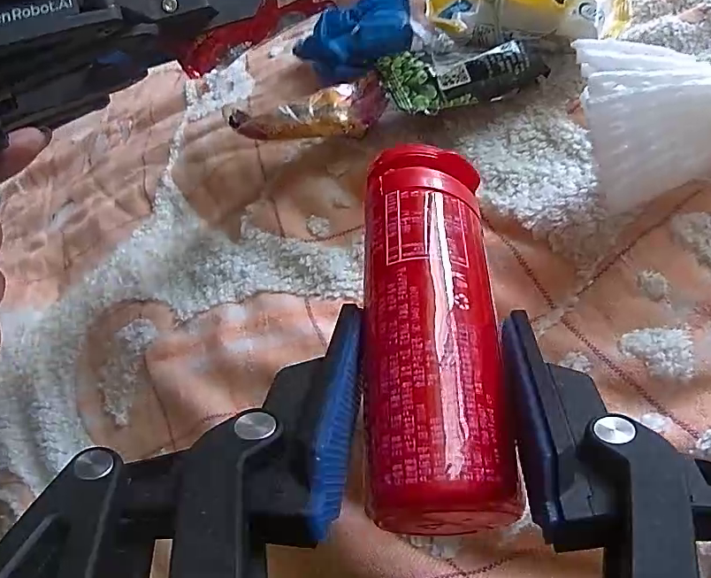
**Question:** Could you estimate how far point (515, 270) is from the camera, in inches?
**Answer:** 7.2 in

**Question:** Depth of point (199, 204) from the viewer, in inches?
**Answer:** 10.9 in

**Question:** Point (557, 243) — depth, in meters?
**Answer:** 0.179 m

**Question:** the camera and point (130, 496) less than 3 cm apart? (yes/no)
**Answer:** No

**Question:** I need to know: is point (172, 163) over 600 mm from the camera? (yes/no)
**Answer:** No

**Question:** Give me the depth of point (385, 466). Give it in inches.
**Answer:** 3.8 in

